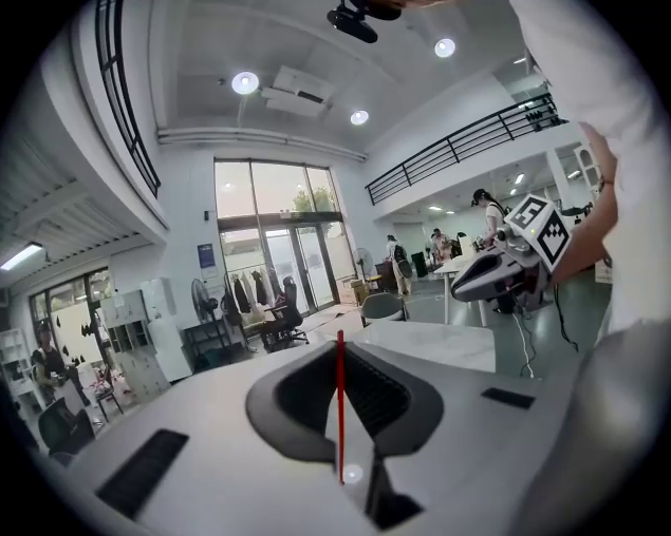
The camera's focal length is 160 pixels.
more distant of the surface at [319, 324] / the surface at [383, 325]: surface at [319, 324]
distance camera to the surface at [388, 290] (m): 4.61
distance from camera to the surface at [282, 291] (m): 3.64
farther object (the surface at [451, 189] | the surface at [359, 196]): surface at [359, 196]
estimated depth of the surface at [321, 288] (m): 4.35
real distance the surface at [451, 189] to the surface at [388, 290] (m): 3.42
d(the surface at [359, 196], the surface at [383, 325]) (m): 5.32
